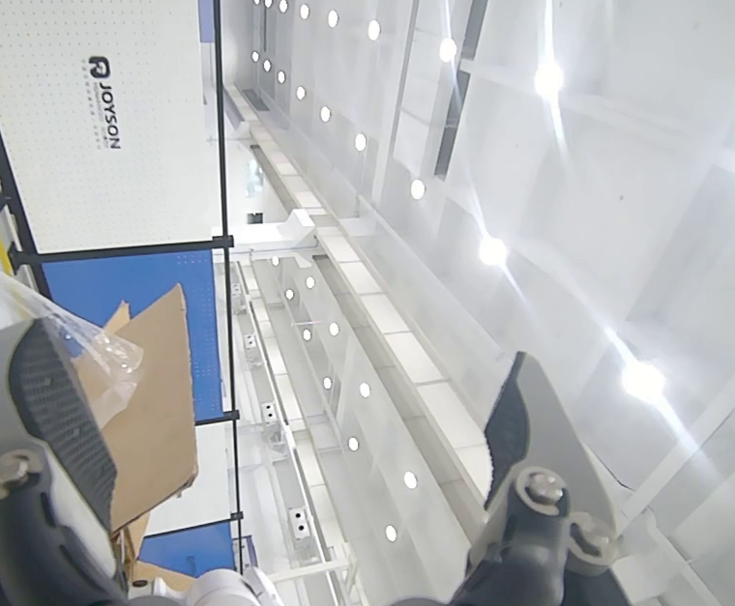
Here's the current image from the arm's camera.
1. Can you tell how far pixel (545,118) is from the camera, in m? A rough figure will do.
roughly 7.6 m
2. Is pixel (269,200) set back farther from the camera than pixel (646,280)? True or false?
true
3. Pixel (373,223) is how far from the camera, in m? A rough figure will do.
roughly 11.0 m
4. Depth reading at pixel (339,236), in m? A rough figure will do.
roughly 11.5 m
5. what depth is pixel (319,303) at
Report lengths in m. A rough figure will do.
roughly 11.2 m
6. What is the depth value of pixel (210,505), in m? A rough figure will do.
roughly 3.8 m
